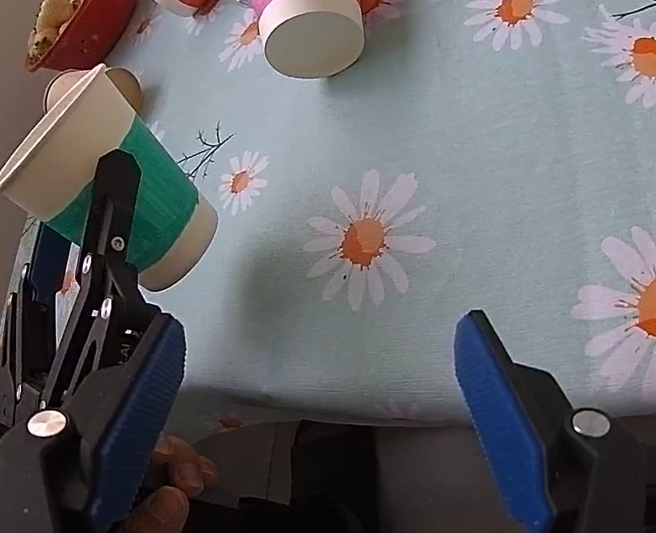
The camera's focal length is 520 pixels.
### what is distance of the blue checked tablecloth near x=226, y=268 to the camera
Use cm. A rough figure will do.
not in this picture

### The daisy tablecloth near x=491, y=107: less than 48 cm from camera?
yes

